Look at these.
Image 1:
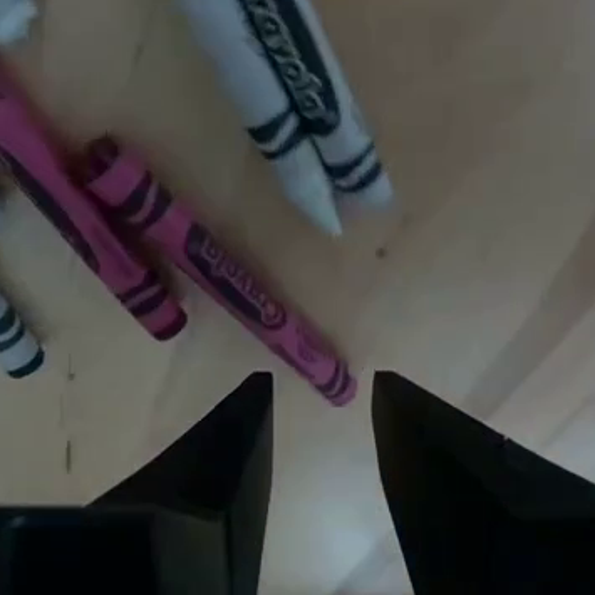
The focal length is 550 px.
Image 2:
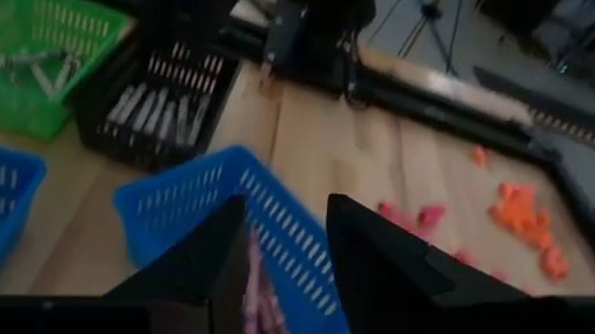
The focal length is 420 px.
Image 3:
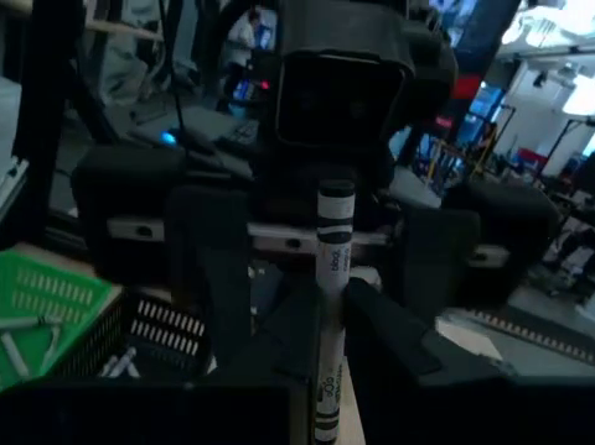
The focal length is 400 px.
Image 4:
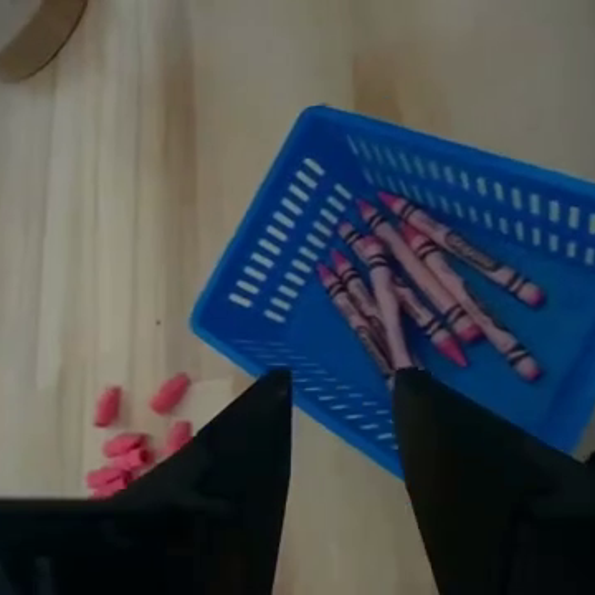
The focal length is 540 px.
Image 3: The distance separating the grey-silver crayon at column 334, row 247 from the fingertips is 0.02 m.
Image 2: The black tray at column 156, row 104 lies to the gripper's left.
